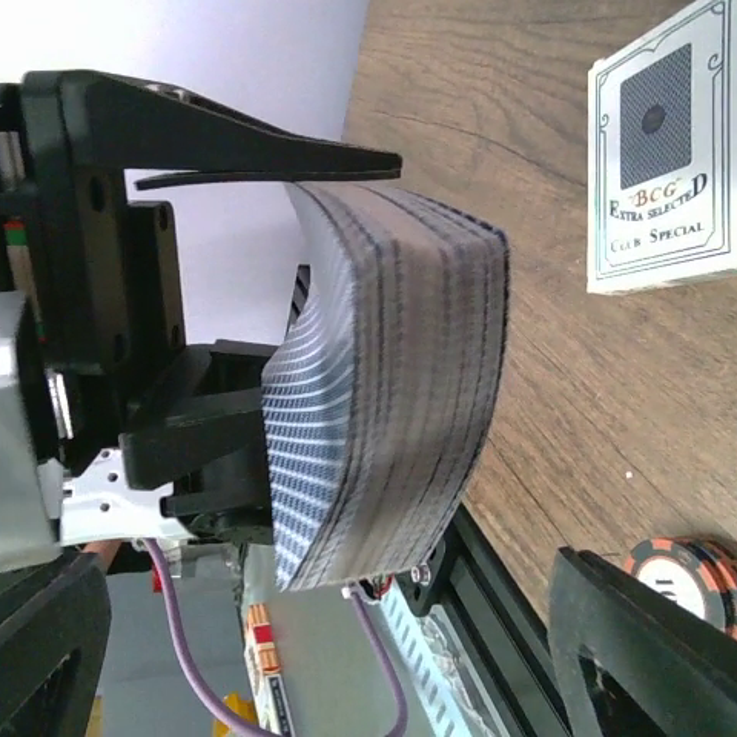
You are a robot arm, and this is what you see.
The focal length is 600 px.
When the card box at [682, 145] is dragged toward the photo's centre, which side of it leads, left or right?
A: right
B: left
B

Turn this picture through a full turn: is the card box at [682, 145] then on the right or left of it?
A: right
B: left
A

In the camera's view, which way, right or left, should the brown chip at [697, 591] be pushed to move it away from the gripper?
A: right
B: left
A

